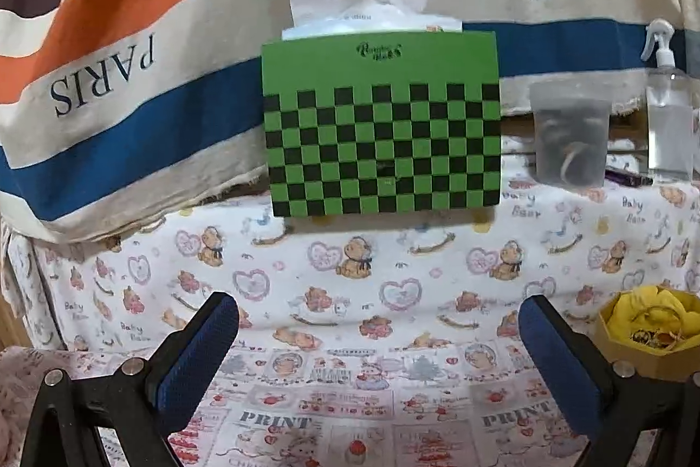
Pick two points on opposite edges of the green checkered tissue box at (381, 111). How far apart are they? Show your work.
Physical size ≈ 12.9 cm
Opposite edges: (378, 33), (387, 211)
Size in the image = √((387 − 378)² + (211 − 33)²) = 178 px
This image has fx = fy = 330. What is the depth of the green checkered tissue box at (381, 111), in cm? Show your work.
Distance = focal length × physical size ÷ size in the image = 330 × 12.9 ÷ 178 = 23.9 cm
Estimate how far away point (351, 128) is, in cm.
22.9
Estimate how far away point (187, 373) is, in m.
0.068
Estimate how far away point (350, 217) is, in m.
0.265
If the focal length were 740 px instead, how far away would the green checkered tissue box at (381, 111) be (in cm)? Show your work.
Distance = focal length × physical size ÷ size in the image = 740 × 12.9 ÷ 178 = 53.6 cm
